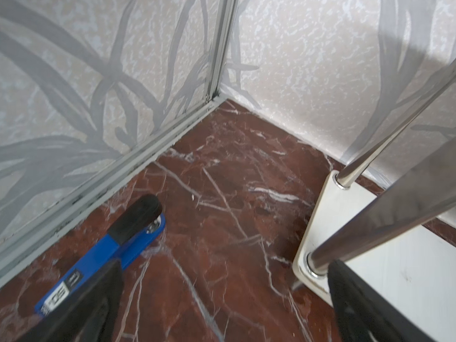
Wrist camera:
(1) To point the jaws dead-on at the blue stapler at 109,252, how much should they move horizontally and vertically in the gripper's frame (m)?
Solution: Left: 0.126 meters; down: 0.107 meters.
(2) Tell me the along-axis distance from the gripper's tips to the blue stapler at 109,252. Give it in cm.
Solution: ~10.1 centimeters.
